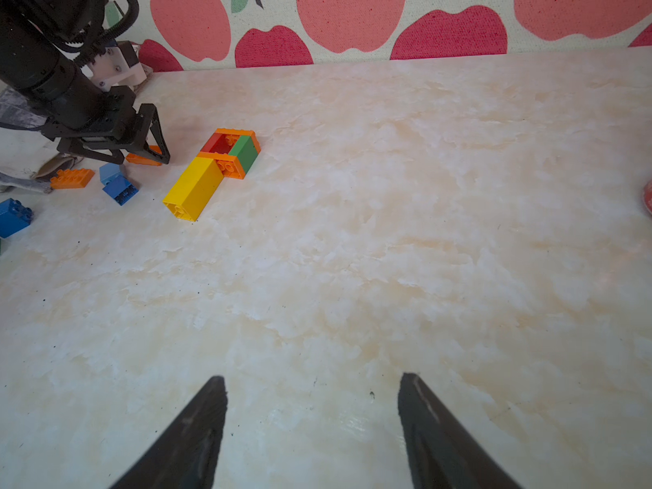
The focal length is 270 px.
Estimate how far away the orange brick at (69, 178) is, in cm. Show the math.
Real size ≈ 7.0 cm
Endpoints: (50, 179), (91, 178)
Apparent size = √((91 − 50)² + (179 − 178)²) = 41 px
Depth = focal length × real size / apparent size = 270 × 7.0 / 41 = 46.1 cm
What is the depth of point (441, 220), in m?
0.29
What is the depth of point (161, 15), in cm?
57.1
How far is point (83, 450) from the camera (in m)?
0.23
